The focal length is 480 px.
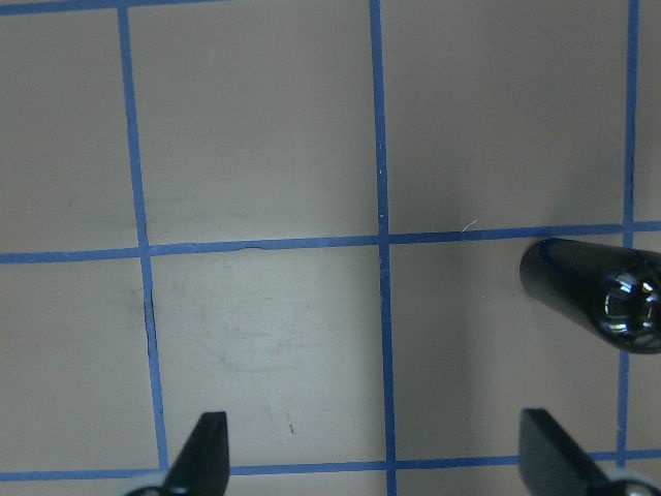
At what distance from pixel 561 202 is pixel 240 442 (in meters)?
0.410

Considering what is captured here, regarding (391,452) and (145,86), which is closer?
(145,86)

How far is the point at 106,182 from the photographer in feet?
1.553

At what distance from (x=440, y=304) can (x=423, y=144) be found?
16.0 centimetres

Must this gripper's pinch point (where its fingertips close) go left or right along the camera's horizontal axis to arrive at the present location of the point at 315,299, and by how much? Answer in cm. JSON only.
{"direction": "left", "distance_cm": 3.2}

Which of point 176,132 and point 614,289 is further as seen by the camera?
point 176,132

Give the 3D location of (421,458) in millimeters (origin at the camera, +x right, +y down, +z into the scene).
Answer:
(91, 222, 502)

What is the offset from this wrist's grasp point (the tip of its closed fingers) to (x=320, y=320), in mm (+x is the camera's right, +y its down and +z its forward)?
(-26, 17, 326)

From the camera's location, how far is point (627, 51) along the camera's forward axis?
0.452m

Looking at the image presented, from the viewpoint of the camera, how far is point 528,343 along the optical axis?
486 millimetres

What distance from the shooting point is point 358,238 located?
1.563 feet

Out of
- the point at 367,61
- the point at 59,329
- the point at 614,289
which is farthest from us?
the point at 59,329

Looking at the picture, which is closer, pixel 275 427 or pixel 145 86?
pixel 145 86

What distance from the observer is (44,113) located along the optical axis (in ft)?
1.530

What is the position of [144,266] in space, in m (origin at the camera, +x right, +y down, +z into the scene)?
(-0.193, 0.019, 0.482)

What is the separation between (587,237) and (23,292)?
57.2 cm

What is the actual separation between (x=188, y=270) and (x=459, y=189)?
282mm

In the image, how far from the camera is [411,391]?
19.43 inches

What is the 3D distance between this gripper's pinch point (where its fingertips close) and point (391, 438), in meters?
0.371

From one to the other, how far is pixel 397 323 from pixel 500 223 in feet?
0.470

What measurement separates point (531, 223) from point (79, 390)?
49.4 centimetres

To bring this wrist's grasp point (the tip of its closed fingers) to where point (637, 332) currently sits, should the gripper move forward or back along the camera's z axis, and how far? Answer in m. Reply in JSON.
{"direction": "forward", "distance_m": 0.155}

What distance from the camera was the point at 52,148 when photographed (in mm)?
470

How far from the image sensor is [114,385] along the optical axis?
1.631ft

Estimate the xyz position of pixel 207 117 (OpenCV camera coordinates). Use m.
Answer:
(-0.125, -0.126, 0.465)

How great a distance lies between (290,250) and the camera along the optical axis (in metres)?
0.479

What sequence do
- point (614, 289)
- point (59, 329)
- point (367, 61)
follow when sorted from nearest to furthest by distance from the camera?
point (614, 289)
point (367, 61)
point (59, 329)
